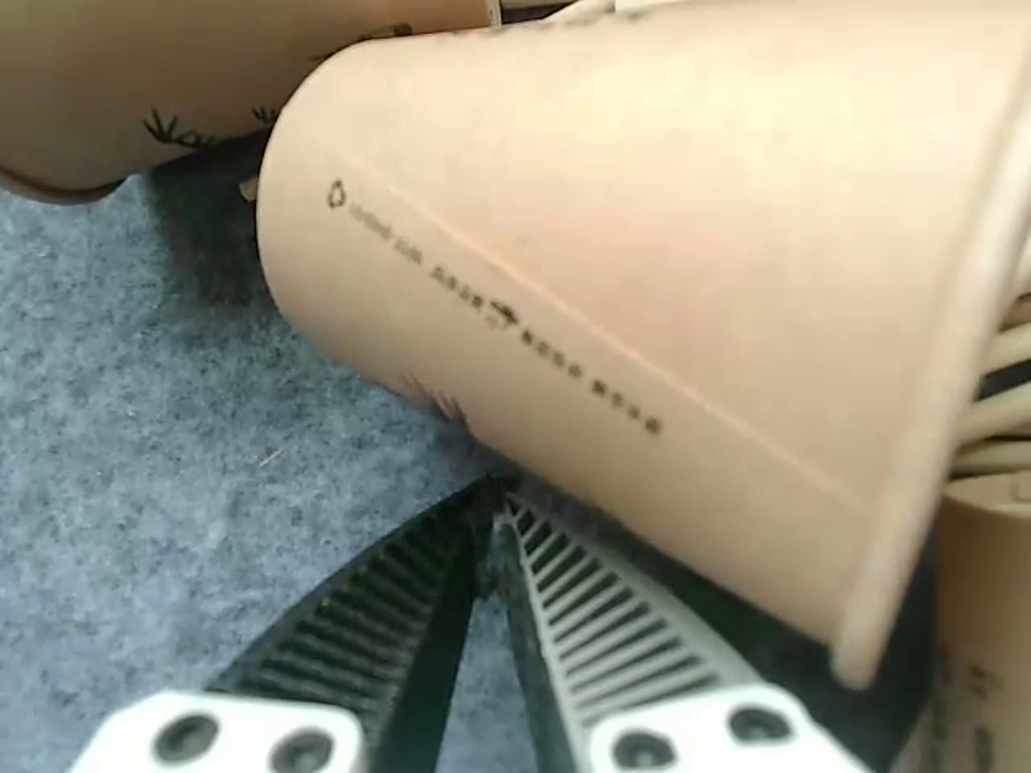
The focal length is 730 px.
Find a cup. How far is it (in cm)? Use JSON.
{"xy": [646, 272], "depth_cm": 7.2}
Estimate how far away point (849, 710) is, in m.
0.120
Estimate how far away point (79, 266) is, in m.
0.166
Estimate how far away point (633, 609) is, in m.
0.094
